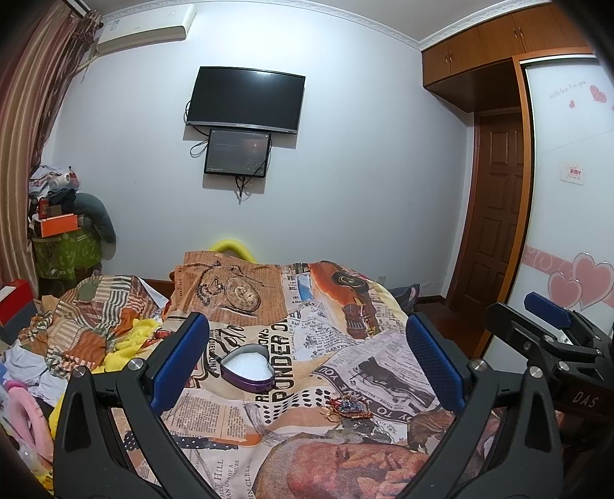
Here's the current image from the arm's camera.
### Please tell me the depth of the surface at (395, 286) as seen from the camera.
About 78.7 in

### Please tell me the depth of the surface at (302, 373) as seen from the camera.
About 16.1 in

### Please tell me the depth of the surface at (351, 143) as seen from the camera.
About 62.0 in

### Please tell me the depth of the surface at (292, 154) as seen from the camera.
About 59.1 in

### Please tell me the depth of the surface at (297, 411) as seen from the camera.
About 11.1 in

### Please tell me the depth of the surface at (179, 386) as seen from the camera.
About 2.8 in

